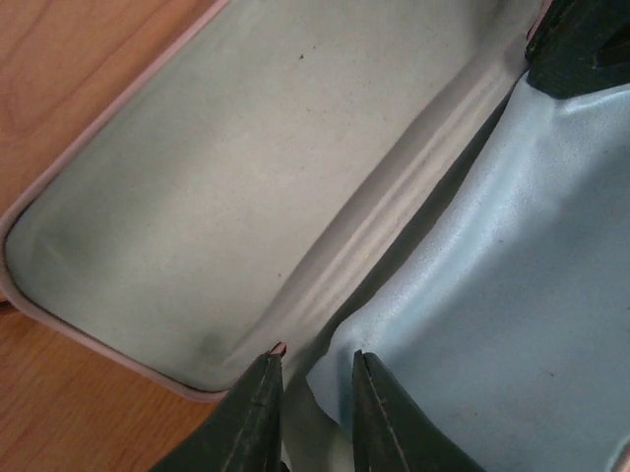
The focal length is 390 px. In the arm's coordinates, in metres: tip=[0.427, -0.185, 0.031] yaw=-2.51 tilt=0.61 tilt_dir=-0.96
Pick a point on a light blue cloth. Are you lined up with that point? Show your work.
Light blue cloth: at (499, 324)
Going straight down, the gripper lands at: (316, 372)
Error right in the image: about 0.050 m
Error up in the image: about 0.012 m
Image right, in the arm's axes = (cos(yaw), sin(yaw)) = (cos(-2.51), sin(-2.51)) = (-0.807, -0.590)
Image up, in the arm's axes = (-sin(yaw), cos(yaw)) = (0.590, -0.807)
Move = error right * image right + error up * image up = 0.050 * (-0.807, -0.590) + 0.012 * (0.590, -0.807) = (-0.033, -0.039) m
Target = tip + move = (0.427, -0.185) + (-0.033, -0.039) = (0.394, -0.224) m
Distance to move = sqrt((-0.033)^2 + (-0.039)^2) = 0.051 m
Lined up (within 0.02 m)? 0.051 >= 0.02, so no
